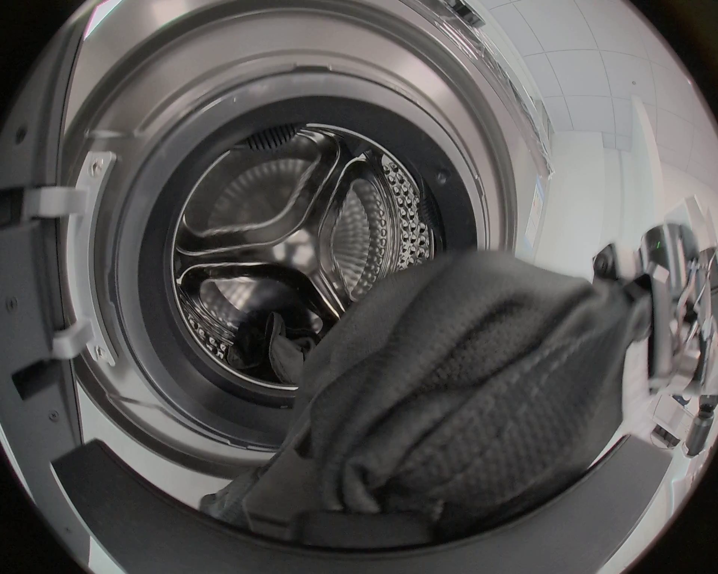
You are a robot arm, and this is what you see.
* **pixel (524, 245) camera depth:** 23 cm
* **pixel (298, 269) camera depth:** 39 cm
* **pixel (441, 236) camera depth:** 22 cm
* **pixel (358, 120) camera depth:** 12 cm
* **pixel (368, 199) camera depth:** 44 cm
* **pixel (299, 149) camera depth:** 33 cm
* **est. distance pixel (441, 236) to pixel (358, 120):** 16 cm
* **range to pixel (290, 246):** 36 cm
